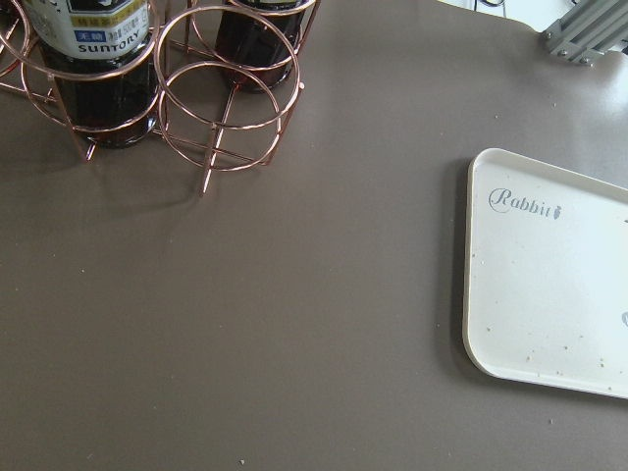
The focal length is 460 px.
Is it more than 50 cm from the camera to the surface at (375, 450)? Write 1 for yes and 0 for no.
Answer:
0
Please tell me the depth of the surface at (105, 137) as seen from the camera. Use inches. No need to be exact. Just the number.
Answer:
13
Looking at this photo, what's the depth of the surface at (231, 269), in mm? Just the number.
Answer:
358
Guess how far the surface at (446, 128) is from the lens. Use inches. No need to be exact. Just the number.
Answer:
18
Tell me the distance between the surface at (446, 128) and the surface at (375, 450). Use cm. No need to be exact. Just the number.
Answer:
31
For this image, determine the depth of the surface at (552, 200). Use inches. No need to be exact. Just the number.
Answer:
19
